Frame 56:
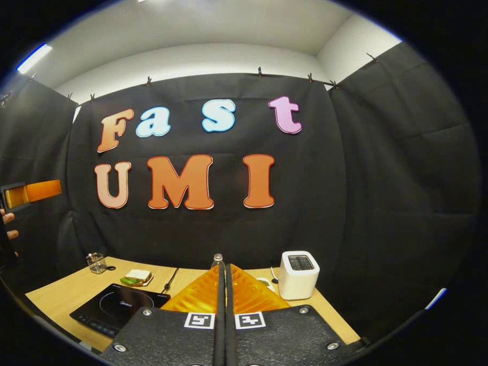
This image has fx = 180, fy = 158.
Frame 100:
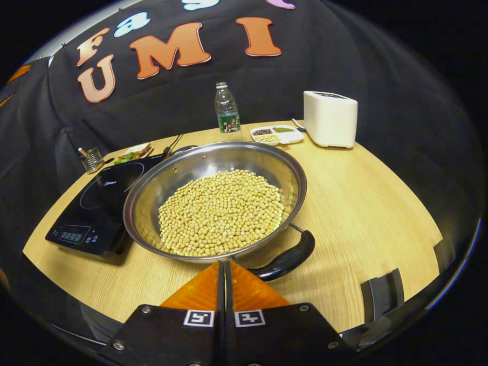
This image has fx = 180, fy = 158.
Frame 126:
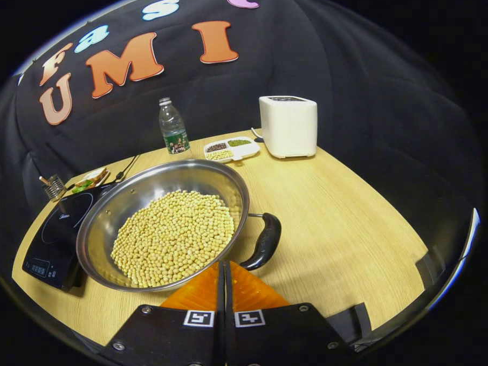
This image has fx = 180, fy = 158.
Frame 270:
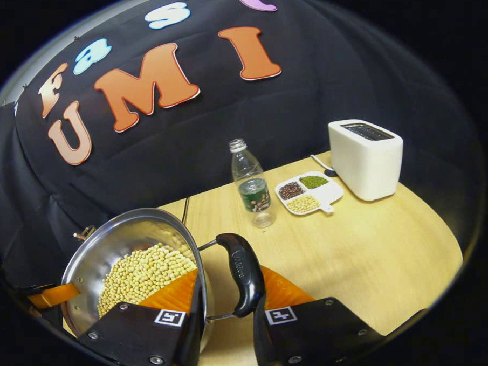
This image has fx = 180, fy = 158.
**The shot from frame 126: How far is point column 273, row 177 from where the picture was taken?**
The camera depth at point column 273, row 177 is 13.7 inches.

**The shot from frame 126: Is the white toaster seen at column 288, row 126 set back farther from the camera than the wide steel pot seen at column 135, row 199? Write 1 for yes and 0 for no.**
1

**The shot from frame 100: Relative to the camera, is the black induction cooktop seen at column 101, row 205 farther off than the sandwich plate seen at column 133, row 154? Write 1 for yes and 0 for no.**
0

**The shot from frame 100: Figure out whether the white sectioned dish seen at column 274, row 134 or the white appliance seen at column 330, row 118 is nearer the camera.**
Between the white appliance seen at column 330, row 118 and the white sectioned dish seen at column 274, row 134, the lens is nearest to the white appliance.

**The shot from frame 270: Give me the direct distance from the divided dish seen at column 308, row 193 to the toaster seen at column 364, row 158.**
The distance from the divided dish seen at column 308, row 193 to the toaster seen at column 364, row 158 is 6.8 inches.

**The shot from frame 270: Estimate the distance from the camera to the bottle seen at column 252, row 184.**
From the look of it, the bottle seen at column 252, row 184 is 12.4 inches from the camera.

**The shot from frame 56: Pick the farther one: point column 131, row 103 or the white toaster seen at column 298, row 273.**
Between point column 131, row 103 and the white toaster seen at column 298, row 273, the greater distance from the camera belongs to point column 131, row 103.

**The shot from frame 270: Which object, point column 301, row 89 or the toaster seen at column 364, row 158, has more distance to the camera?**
Seen from the camera, of point column 301, row 89 and the toaster seen at column 364, row 158 the further one is point column 301, row 89.

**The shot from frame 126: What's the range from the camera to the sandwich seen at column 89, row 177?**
The sandwich seen at column 89, row 177 sits 15.0 inches from the camera.

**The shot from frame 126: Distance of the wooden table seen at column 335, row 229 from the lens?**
The camera is separated from the wooden table seen at column 335, row 229 by 8.5 inches.

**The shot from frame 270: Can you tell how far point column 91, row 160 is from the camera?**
In camera coordinates, point column 91, row 160 has a depth of 18.5 inches.

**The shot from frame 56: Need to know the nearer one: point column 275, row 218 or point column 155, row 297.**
Between point column 275, row 218 and point column 155, row 297, the one more in the foreground is point column 155, row 297.

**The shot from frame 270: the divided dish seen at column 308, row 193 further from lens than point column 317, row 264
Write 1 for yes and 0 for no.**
1

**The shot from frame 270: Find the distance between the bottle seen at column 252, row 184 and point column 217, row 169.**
Between the bottle seen at column 252, row 184 and point column 217, row 169, the distance is 13.5 inches.

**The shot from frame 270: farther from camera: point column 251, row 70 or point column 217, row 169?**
Of the two, point column 251, row 70 and point column 217, row 169, the farther is point column 217, row 169.

